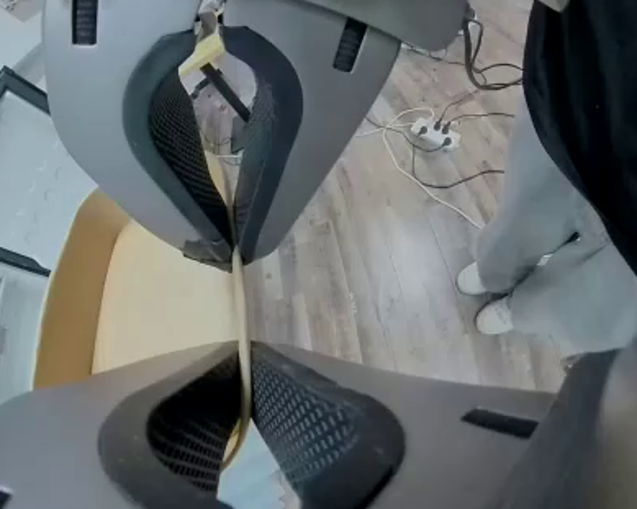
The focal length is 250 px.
What's the distance from my viewpoint to point (20, 156)?
Answer:
25.7 cm
More than 240 cm between the camera and point (454, 215)? Return a boolean.
Answer:
False
What's the distance from my viewpoint to point (372, 79)?
Answer:
7.6 cm
Report the depth value at point (120, 69).
Answer:
4.4 cm
Where along the depth axis is point (436, 76), counting from the camera?
Answer:
118.9 cm
Give me the range from the camera to point (333, 90).
Answer:
7.5 cm
